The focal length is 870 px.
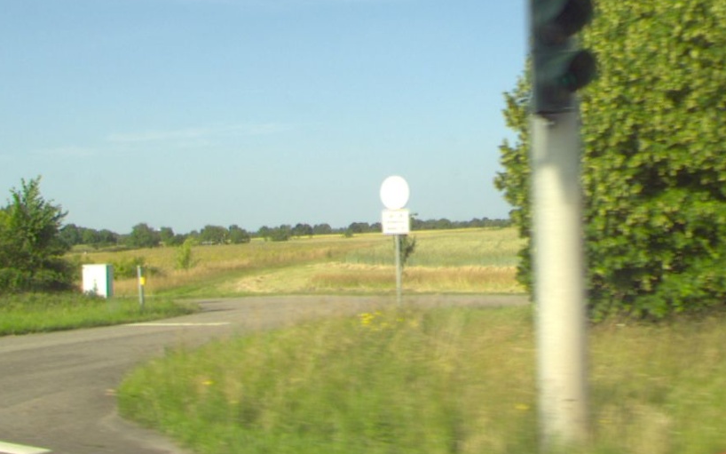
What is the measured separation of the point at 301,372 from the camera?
812 centimetres

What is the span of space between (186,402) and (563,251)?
410cm

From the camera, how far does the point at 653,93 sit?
13.3 metres

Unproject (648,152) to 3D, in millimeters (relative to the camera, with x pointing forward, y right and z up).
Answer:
(13267, 4373, 1089)

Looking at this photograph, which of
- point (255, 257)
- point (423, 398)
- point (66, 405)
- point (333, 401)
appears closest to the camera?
point (423, 398)

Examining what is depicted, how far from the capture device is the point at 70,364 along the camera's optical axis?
41.9 ft

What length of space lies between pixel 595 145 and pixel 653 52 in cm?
162

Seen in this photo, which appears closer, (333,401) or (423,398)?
(423,398)

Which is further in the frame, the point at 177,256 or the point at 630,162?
the point at 177,256

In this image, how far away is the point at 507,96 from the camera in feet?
46.1

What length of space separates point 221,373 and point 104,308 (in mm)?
15978

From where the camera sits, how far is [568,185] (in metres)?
6.09

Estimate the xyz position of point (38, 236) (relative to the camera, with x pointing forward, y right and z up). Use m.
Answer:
(26.81, -9.86, -0.31)

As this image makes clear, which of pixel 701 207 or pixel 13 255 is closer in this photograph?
pixel 701 207

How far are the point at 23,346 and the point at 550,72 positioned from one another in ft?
42.3

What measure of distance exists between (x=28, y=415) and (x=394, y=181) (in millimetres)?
9178

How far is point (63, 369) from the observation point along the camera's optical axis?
12193 millimetres

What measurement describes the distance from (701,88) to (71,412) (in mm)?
9797

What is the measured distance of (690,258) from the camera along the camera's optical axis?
13846 mm

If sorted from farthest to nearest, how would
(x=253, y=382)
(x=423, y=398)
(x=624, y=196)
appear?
(x=624, y=196)
(x=253, y=382)
(x=423, y=398)

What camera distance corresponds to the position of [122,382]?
10746mm

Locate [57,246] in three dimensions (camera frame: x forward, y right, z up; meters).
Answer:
(27.52, -9.56, -0.59)

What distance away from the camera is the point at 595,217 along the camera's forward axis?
13.4 m
